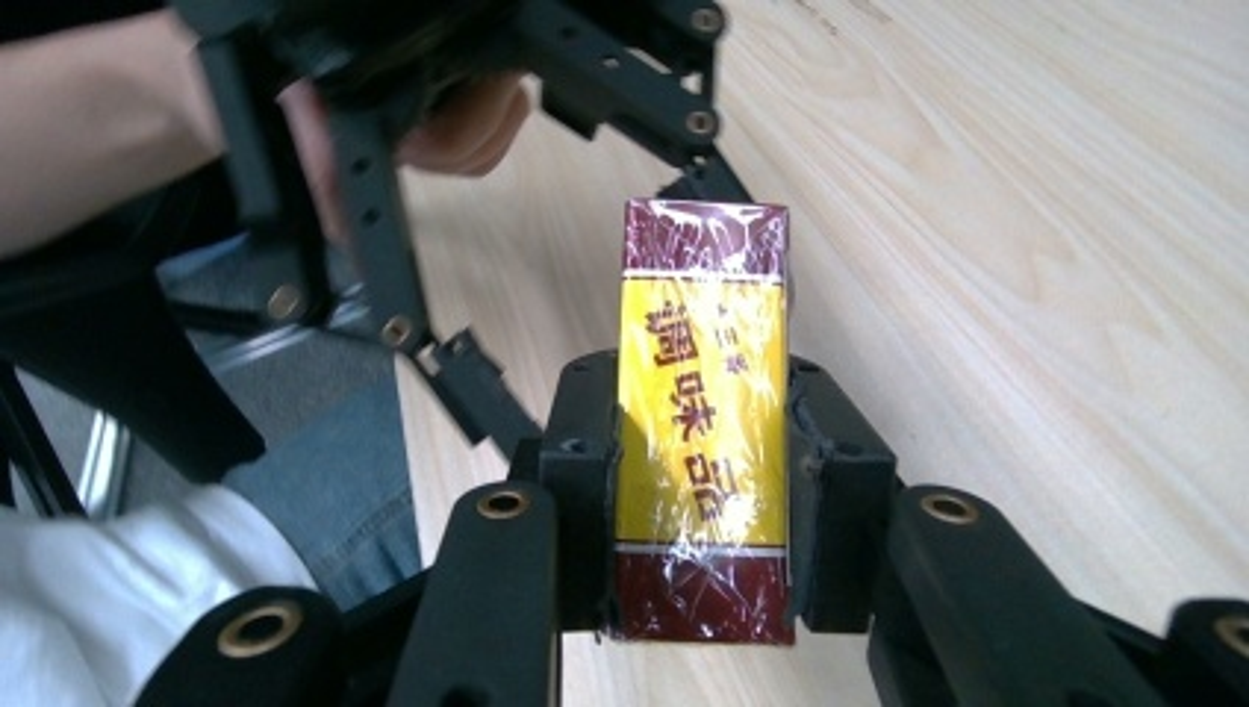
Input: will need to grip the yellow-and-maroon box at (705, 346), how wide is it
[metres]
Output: Around 0.022 m across.
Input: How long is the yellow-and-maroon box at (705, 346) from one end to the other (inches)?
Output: Best guess, 2.4 in.
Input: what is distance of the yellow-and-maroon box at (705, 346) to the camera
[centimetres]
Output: It's roughly 9.1 cm from the lens.
